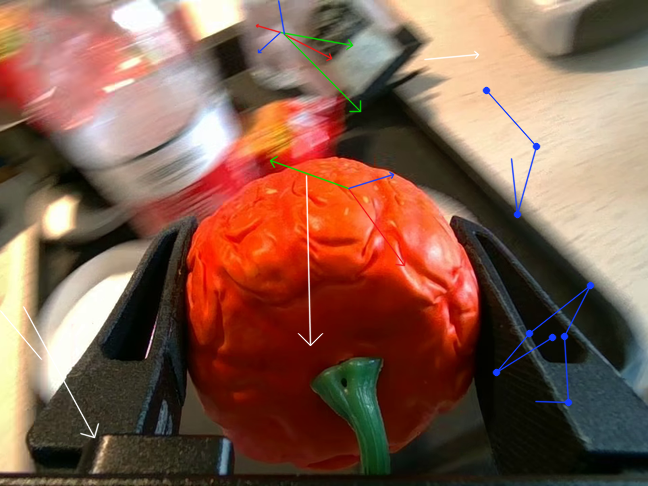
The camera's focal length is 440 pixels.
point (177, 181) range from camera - 20.1 cm
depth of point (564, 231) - 27.2 cm
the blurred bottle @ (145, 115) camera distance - 17.9 cm
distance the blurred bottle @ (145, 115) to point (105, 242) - 20.2 cm
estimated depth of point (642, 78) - 33.5 cm
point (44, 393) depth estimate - 26.8 cm
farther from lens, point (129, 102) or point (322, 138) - point (322, 138)
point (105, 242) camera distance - 34.4 cm
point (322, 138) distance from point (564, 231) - 16.6 cm
